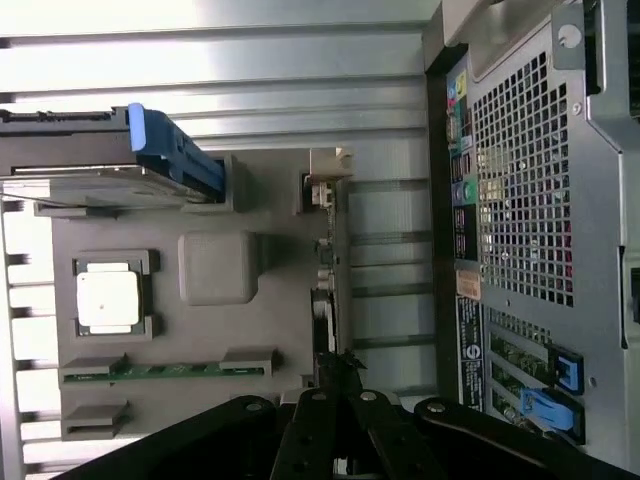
From where this photo was taken, how far away is pixel column 197, row 204, in mm? Tell me briefly.
Looks like 253 millimetres.
Which has more distance from the camera: pixel column 368, row 328 or pixel column 518, row 47? Tell me briefly.
Pixel column 368, row 328 is more distant.
Under 510 millimetres from the camera, pixel column 23, row 333?
yes
Please report the distance between the lens and pixel column 386, row 325. (in mm) Tell me briefly.
302 millimetres from the camera.
Which sits further from the lens, pixel column 70, row 119 or pixel column 223, row 176? Tell me briefly.
Pixel column 223, row 176 lies farther out.
Find the distance between pixel column 23, row 333 and pixel column 197, row 204. (in mm) Tell me briefly.
About 180 millimetres.
In the actual world, pixel column 223, row 176 is how far from pixel column 368, row 328, in mm? Tell me briefly.
roughly 155 millimetres
